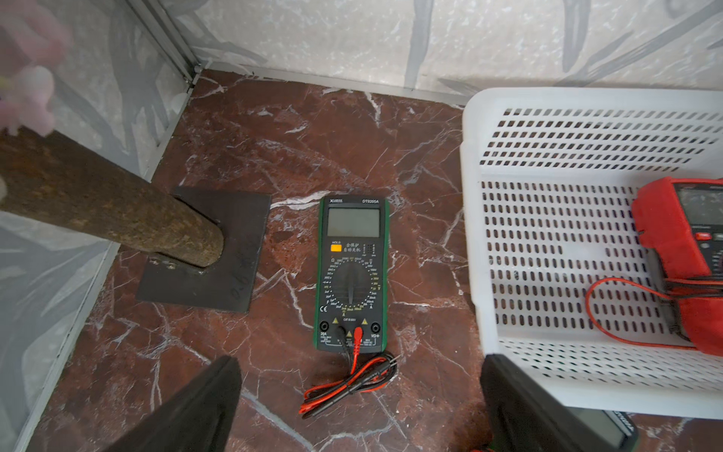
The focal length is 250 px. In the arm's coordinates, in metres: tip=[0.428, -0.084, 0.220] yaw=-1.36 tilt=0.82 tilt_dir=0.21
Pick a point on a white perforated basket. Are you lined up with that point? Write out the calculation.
White perforated basket: at (563, 151)
Going straight down, the gripper lands at: (361, 340)
Offset right in the picture ≈ 0.250 m
Offset up in the picture ≈ 0.199 m
Picture right, in the arm's axes = (cos(yaw), sin(yaw)) = (cos(-1.36), sin(-1.36)) = (0.209, -0.978)
Picture up, in the arm's axes = (-sin(yaw), cos(yaw)) = (0.978, 0.209)
Move = offset right × picture right + offset up × picture up = 0.250 × (0.209, -0.978) + 0.199 × (0.978, 0.209) = (0.247, -0.203) m
Target = tip + move = (0.428, -0.084) + (0.247, -0.203) = (0.675, -0.287) m
Length of the move = √(0.247² + (-0.203)²) = 0.320 m
Lined up (within 0.02 m)? 0.320 ≥ 0.02, so no
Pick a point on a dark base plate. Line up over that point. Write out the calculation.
Dark base plate: at (217, 287)
Going straight down, the gripper lands at: (361, 340)
Offset right in the picture ≈ -0.176 m
Offset up in the picture ≈ 0.054 m
Picture right, in the arm's axes = (cos(yaw), sin(yaw)) = (cos(-1.36), sin(-1.36)) = (0.209, -0.978)
Picture up, in the arm's axes = (-sin(yaw), cos(yaw)) = (0.978, 0.209)
Move = offset right × picture right + offset up × picture up = -0.176 × (0.209, -0.978) + 0.054 × (0.978, 0.209) = (0.016, 0.183) m
Target = tip + move = (0.428, -0.084) + (0.016, 0.183) = (0.444, 0.099) m
Length of the move = √(0.016² + 0.183²) = 0.184 m
Lined up before the move (within 0.02 m)? 0.184 ≥ 0.02, so no
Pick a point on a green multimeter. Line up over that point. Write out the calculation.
Green multimeter: at (352, 217)
Going straight down, the gripper lands at: (361, 340)
Offset right in the picture ≈ -0.009 m
Offset up in the picture ≈ 0.129 m
Picture right, in the arm's axes = (cos(yaw), sin(yaw)) = (cos(-1.36), sin(-1.36)) = (0.209, -0.978)
Picture up, in the arm's axes = (-sin(yaw), cos(yaw)) = (0.978, 0.209)
Move = offset right × picture right + offset up × picture up = -0.009 × (0.209, -0.978) + 0.129 × (0.978, 0.209) = (0.124, 0.036) m
Target = tip + move = (0.428, -0.084) + (0.124, 0.036) = (0.552, -0.048) m
Length of the move = √(0.124² + 0.036²) = 0.129 m
Lined up before the move (within 0.02 m)? 0.129 ≥ 0.02, so no
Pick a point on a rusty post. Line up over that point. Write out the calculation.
Rusty post: at (69, 189)
Going straight down, the gripper lands at: (361, 340)
Offset right in the picture ≈ -0.175 m
Offset up in the picture ≈ 0.087 m
Picture right, in the arm's axes = (cos(yaw), sin(yaw)) = (cos(-1.36), sin(-1.36)) = (0.209, -0.978)
Picture up, in the arm's axes = (-sin(yaw), cos(yaw)) = (0.978, 0.209)
Move = offset right × picture right + offset up × picture up = -0.175 × (0.209, -0.978) + 0.087 × (0.978, 0.209) = (0.049, 0.189) m
Target = tip + move = (0.428, -0.084) + (0.049, 0.189) = (0.477, 0.105) m
Length of the move = √(0.049² + 0.189²) = 0.195 m
Lined up before the move (within 0.02 m)? 0.195 ≥ 0.02, so no
